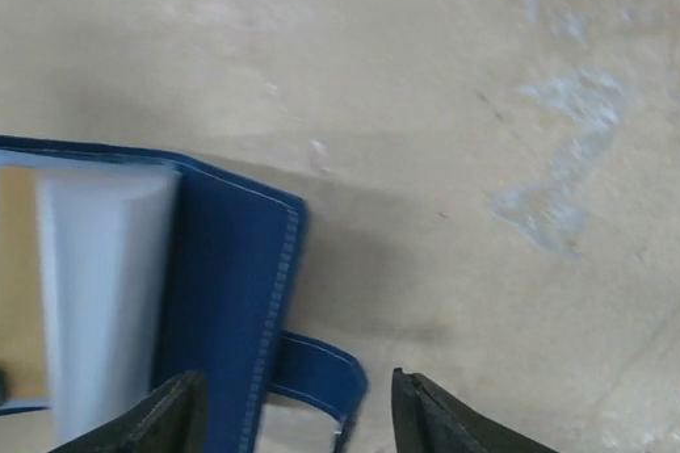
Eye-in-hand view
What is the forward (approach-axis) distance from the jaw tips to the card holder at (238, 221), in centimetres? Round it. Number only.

5

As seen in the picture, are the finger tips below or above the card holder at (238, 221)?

below

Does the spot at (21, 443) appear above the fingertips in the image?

no

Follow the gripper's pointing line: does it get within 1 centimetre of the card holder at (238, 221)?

no

